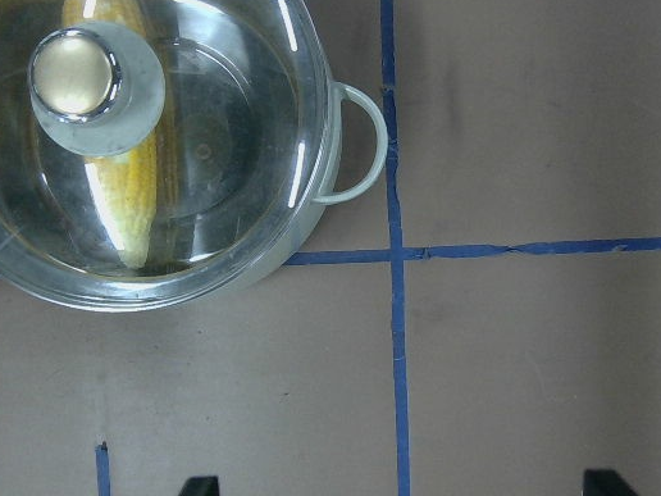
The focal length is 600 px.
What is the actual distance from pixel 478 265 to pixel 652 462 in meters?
0.213

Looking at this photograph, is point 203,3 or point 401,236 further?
point 401,236

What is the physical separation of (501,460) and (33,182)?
398 mm

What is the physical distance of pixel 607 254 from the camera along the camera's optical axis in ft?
1.522

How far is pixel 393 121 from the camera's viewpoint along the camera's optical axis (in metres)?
0.471

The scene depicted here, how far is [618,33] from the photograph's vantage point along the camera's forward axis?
1.513ft

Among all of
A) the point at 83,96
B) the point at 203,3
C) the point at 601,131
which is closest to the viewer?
the point at 83,96

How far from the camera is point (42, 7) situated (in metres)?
0.387

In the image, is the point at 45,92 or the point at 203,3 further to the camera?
the point at 203,3

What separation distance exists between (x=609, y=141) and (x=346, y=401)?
0.292 metres

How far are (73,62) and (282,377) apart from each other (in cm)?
28.3

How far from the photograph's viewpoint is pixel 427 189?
18.52 inches

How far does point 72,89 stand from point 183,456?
1.029 feet

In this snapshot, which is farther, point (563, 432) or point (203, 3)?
point (563, 432)

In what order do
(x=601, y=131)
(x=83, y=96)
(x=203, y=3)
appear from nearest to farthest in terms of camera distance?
(x=83, y=96) < (x=203, y=3) < (x=601, y=131)

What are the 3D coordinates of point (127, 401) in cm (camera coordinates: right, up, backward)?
(-16.4, -12.5, -48.5)

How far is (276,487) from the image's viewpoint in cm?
47.9

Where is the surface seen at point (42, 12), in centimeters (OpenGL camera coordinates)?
(-18.2, 14.9, -38.9)

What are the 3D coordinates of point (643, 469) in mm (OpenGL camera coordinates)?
(253, -179, -465)

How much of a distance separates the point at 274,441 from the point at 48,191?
9.91 inches

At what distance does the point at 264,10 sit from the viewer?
0.364 metres

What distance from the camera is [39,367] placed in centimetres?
48.8

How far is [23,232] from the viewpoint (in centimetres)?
37.0
